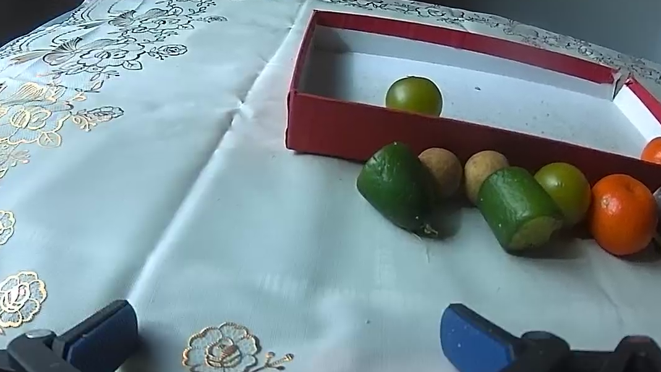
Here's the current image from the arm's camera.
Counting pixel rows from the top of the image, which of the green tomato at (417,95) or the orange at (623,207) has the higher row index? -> the orange
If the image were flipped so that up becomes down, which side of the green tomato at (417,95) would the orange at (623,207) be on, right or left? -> right
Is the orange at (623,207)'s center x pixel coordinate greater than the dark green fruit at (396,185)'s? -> yes
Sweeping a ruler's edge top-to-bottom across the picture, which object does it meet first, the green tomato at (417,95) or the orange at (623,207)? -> the green tomato
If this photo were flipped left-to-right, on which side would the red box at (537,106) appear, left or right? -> left
